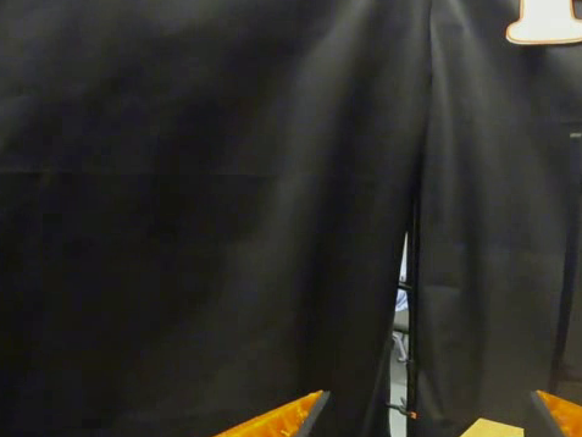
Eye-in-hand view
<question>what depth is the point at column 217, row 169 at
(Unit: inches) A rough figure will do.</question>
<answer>20 in from the camera.</answer>
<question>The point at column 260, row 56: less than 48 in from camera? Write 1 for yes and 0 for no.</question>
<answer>1</answer>
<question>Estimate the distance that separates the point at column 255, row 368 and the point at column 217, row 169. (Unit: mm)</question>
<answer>~318 mm</answer>
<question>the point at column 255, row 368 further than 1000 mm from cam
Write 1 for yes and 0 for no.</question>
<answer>0</answer>
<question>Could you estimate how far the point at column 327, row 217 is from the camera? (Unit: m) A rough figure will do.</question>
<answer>I'd estimate 0.62 m.</answer>
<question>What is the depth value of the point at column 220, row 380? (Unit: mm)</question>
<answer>I'd estimate 507 mm.</answer>
